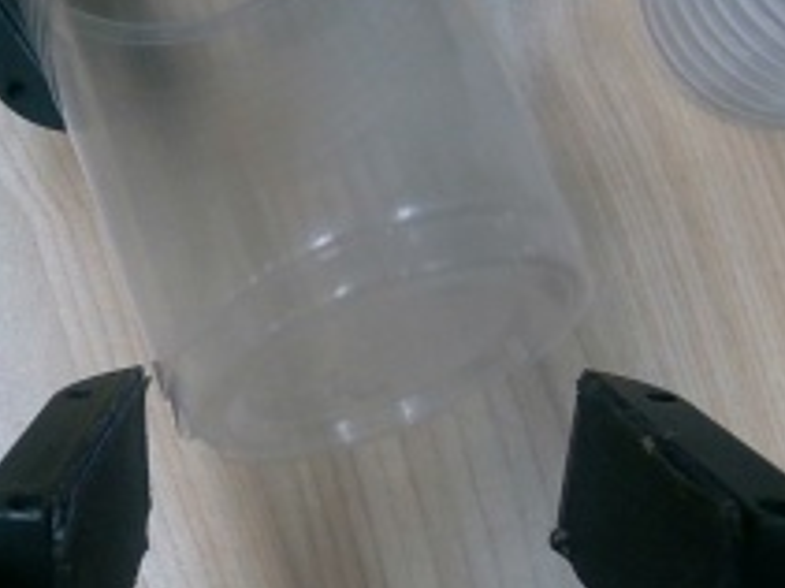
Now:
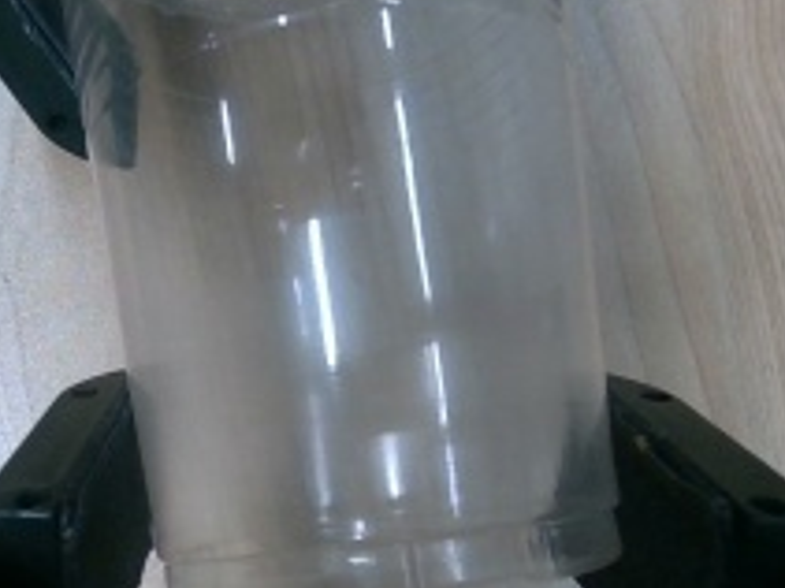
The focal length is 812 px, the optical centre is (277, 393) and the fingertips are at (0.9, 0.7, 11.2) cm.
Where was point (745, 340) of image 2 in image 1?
[607, 291]
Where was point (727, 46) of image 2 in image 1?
[554, 44]
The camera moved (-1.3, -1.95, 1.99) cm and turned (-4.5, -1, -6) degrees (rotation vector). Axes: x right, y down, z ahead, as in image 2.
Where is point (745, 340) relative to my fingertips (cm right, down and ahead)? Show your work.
Match in image 1: (607, 291)
Lens distortion: small
Without the rotation = (607, 291) rotated by (4.5, 1, 6) degrees = (640, 261)
Parallax in x = 640 - 745 = -105 px
Pixels from centre = 640 - 277 = 363 px
Depth = (focal length × move right - pixels from centre × move ahead) / parallax = (812 × (-1.3) - 363 × 1.99) / (-105) = (-1055.6 - 722.37) / (-105) = -1777.97 / (-105) = 16.9 cm
Right of the camera = (x - centre x) × depth / focal length = (745 - 277) × 16.9 / 812 = 9.7 cm
Down from the camera = (y - centre y) × depth / focal length = (340 - 393) × 16.9 / 812 = -1.1 cm
From the fingertips = (right, down, depth) - fingertips = (9.7, -1.1, 16.9) - (0.9, 0.7, 11.2) = (8.8, -1.8, 5.7) cm
Between the fingers? no
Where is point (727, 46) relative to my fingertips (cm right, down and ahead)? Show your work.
Match in image 1: (554, 44)
Lens distortion: small
Without the rotation = (554, 44) rotated by (4.5, 1, 6) degrees = (620, -3)
Parallax in x = 620 - 727 = -107 px
Pixels from centre = 620 - 277 = 343 px
Depth = (focal length × move right - pixels from centre × move ahead) / parallax = (812 × (-1.3) - 343 × 1.99) / (-107) = (-1055.6 - 682.57) / (-107) = -1738.17 / (-107) = 16.2 cm
Right of the camera = (x - centre x) × depth / focal length = (727 - 277) × 16.2 / 812 = 9.0 cm
Down from the camera = (y - centre y) × depth / focal length = (46 - 393) × 16.2 / 812 = -6.9 cm
From the fingertips = (right, down, depth) - fingertips = (9.0, -6.9, 16.2) - (0.9, 0.7, 11.2) = (8.1, -7.6, 5.0) cm
Between the fingers? no
